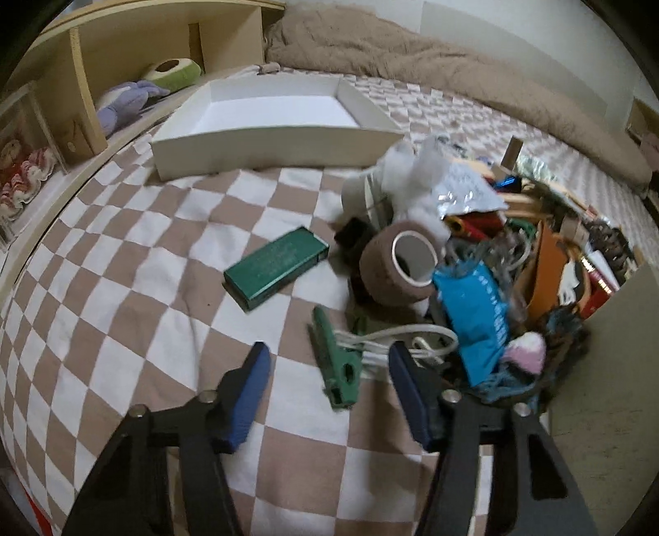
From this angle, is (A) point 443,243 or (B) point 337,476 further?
(A) point 443,243

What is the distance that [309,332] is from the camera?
0.454ft

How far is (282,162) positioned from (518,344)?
250mm

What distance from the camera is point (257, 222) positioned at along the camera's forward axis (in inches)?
7.25

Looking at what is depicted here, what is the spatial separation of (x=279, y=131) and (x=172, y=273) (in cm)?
15.6

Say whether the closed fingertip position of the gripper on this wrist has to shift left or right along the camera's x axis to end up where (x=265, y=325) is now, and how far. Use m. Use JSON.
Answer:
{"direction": "left", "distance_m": 0.034}

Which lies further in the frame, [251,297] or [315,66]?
[315,66]

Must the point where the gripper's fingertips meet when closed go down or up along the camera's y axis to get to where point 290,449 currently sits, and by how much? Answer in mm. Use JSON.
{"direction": "down", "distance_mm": 43}

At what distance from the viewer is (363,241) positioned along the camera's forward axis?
0.154 m

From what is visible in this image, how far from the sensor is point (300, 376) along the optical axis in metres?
0.123

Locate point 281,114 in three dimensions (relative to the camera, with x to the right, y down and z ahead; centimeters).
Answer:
(-7.1, -26.5, 33.2)

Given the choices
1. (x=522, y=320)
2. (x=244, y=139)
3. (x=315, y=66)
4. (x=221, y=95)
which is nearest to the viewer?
(x=522, y=320)

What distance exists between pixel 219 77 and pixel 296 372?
0.768 meters

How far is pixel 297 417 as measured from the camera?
10.9 cm

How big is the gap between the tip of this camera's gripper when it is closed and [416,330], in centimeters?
5.0

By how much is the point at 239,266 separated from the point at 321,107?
1.232 ft

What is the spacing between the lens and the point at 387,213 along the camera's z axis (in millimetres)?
164

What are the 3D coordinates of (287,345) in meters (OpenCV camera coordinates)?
(-0.021, 0.033, 0.132)

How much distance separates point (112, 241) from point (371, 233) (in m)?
0.216

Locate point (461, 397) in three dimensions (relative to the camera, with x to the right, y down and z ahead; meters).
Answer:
(0.046, 0.039, 0.071)

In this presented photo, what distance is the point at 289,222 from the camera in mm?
189

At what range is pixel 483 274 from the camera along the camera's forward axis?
0.437 feet

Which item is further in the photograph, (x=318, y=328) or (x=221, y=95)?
(x=221, y=95)

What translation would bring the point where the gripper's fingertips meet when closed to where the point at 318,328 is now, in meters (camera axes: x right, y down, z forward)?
(-0.004, -0.011, -0.001)

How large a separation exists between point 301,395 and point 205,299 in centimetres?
8.0

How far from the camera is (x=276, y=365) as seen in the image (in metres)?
0.125

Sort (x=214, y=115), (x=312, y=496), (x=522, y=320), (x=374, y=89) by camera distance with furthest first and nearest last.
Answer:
(x=374, y=89)
(x=214, y=115)
(x=522, y=320)
(x=312, y=496)
